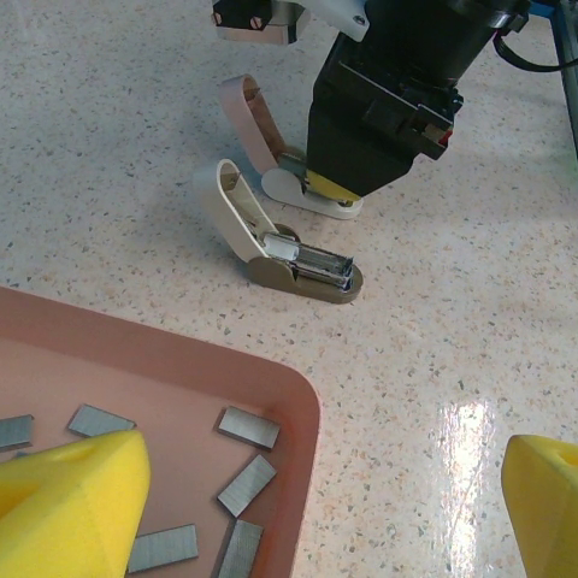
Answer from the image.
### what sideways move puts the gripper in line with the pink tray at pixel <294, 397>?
0.5 inches left.

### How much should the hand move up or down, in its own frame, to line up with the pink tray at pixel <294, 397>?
2.5 inches down.

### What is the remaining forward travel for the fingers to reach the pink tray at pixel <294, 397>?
3.7 inches.

